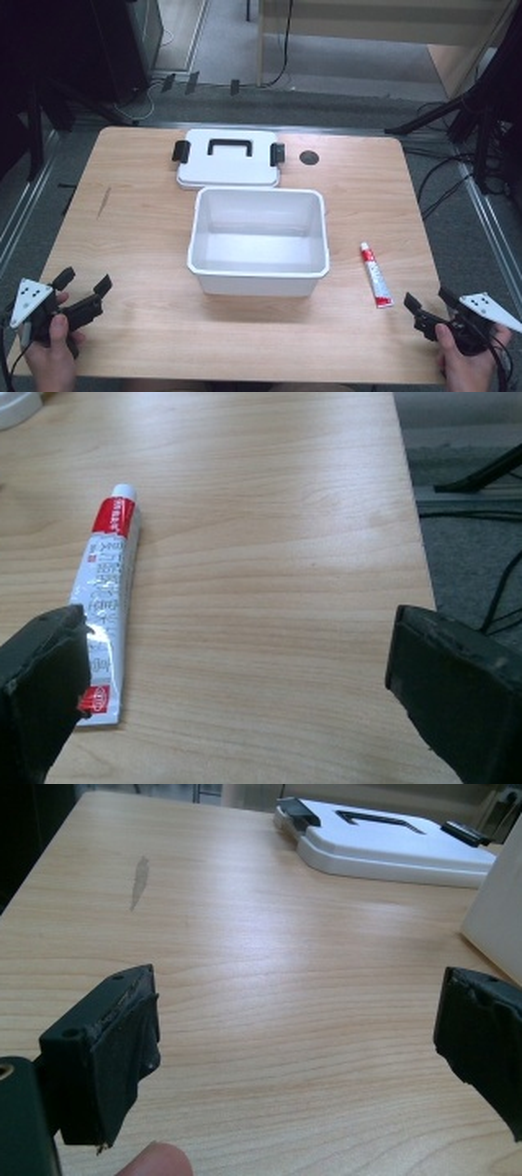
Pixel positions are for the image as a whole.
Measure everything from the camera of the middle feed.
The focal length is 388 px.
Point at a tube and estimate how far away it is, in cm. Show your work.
Location: (107, 596)
Endpoints: (69, 602), (129, 608)
Size in pixels = sqrt((129 - 69)^2 + (608 - 602)^2) = 60 px
True size ≈ 2.5 cm
Distance from the camera = focal length * true size / size in pixels = 388 * 2.5 / 60 = 16.2 cm
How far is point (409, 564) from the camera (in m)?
0.16
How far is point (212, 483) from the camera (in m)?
0.23
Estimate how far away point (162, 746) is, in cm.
12.5
